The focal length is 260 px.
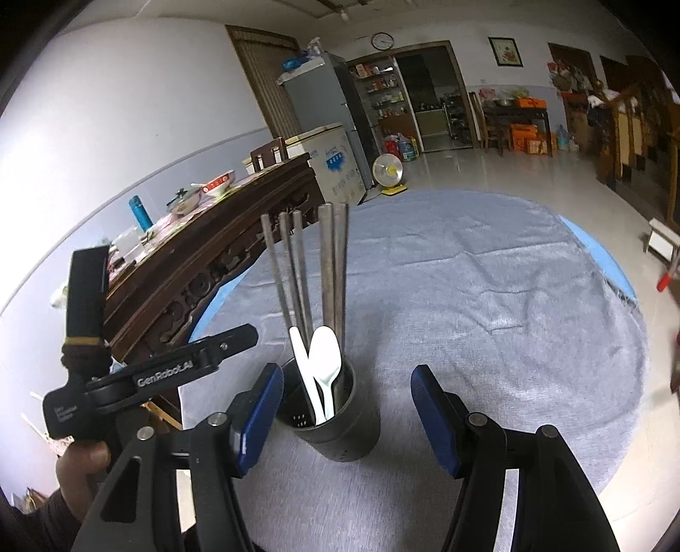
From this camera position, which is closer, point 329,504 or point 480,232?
point 329,504

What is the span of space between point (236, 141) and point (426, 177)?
209.8 centimetres

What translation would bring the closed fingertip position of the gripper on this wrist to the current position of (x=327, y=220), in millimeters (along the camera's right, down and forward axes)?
(-14, -101, 76)

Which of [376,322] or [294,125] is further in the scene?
[294,125]

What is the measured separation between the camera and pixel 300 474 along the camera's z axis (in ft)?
0.751

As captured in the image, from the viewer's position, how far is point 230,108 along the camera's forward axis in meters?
1.606

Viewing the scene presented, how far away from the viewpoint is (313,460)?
239 millimetres

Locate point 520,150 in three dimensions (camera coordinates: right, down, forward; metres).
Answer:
(2.633, -2.228, 2.766)

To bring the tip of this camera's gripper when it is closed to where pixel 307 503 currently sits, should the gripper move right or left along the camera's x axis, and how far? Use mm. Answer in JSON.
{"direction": "left", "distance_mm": 37}

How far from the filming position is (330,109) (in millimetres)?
2269

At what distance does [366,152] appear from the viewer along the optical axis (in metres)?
2.663

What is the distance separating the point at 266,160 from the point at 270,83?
1593mm

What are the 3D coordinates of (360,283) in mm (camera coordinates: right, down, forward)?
(28, -29, 454)

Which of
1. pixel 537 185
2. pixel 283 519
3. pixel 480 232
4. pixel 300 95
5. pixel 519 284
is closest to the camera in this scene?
pixel 283 519

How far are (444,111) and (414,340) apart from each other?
5171 millimetres

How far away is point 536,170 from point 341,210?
3.273 metres

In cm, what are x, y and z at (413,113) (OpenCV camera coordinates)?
(114.1, -307.6, 341.1)

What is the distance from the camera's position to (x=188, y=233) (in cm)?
51.3

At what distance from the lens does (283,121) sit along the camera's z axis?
7.279ft

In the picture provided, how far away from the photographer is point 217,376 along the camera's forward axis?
1.256 feet

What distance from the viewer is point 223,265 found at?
623 millimetres

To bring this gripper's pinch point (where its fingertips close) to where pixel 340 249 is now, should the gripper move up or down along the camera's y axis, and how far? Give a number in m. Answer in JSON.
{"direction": "up", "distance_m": 0.077}

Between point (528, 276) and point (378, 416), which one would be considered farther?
point (528, 276)

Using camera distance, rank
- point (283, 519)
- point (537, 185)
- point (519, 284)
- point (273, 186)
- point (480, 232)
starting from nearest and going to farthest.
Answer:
point (283, 519) < point (519, 284) < point (480, 232) < point (273, 186) < point (537, 185)

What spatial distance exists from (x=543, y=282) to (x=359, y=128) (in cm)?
289.2

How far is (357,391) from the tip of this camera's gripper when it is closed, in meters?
0.069

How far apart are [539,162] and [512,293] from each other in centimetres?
348.4
